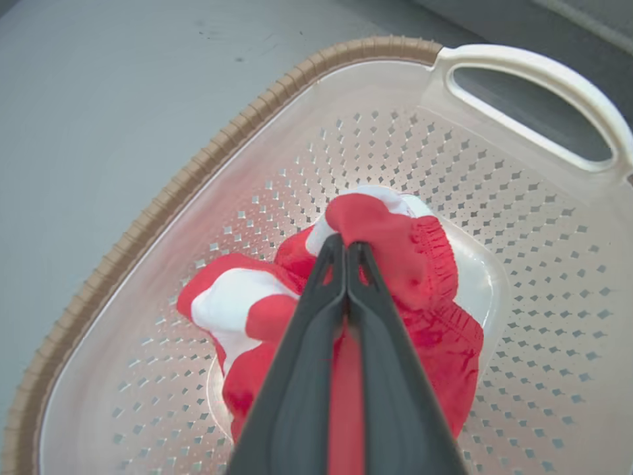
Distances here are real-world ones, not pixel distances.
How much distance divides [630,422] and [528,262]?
0.126m

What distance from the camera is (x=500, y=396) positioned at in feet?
0.757

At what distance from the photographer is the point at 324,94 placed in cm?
17.9

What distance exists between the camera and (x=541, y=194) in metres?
0.195

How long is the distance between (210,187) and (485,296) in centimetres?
24.2

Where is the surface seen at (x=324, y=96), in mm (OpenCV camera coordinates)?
(5, -80, 179)

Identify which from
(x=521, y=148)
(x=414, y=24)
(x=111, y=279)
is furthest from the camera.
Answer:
(x=414, y=24)

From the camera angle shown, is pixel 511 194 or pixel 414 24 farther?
pixel 414 24

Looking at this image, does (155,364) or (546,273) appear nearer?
(155,364)

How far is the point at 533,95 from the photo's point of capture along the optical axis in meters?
0.330

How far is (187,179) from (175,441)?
5.95 inches

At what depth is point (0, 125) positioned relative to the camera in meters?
0.367

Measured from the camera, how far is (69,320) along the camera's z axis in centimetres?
13.6

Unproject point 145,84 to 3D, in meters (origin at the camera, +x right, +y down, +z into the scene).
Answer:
(-0.194, -0.175, 0.366)

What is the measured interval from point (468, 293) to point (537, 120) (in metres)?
0.212

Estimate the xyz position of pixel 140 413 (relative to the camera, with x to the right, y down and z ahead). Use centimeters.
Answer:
(-9.5, 9.5, 17.9)

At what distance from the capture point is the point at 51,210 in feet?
1.098

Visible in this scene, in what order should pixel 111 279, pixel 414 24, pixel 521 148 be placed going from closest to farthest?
pixel 111 279 → pixel 521 148 → pixel 414 24

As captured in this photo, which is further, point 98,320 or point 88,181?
point 88,181

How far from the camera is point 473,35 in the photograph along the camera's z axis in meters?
0.326

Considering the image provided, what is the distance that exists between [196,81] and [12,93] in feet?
0.744

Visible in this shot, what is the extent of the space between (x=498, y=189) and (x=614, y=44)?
14.2 centimetres

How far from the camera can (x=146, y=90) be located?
364mm
